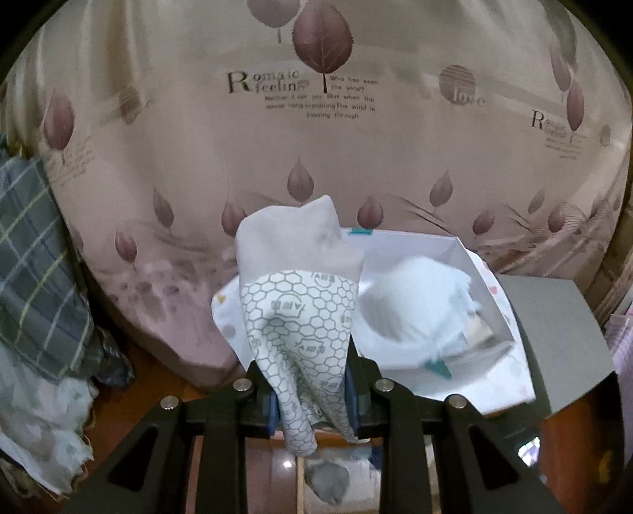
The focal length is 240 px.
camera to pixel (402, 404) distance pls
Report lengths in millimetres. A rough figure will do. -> 68 mm.
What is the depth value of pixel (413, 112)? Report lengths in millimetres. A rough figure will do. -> 327 mm.
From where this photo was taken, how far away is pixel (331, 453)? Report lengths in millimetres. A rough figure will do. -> 402 mm.
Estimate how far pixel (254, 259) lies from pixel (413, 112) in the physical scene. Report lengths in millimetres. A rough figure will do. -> 405 mm.
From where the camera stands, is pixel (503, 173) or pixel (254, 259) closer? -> Pixel (254, 259).
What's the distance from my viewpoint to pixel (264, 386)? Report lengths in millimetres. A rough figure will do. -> 83 mm.
